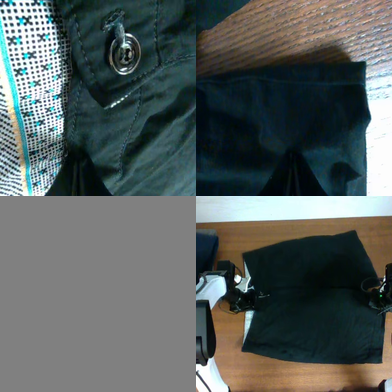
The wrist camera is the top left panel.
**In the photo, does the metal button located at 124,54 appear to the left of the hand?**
nope

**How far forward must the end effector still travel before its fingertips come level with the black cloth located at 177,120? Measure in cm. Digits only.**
4.0

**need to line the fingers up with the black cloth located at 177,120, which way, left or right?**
right

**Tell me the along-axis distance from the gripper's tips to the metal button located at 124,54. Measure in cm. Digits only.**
1.3

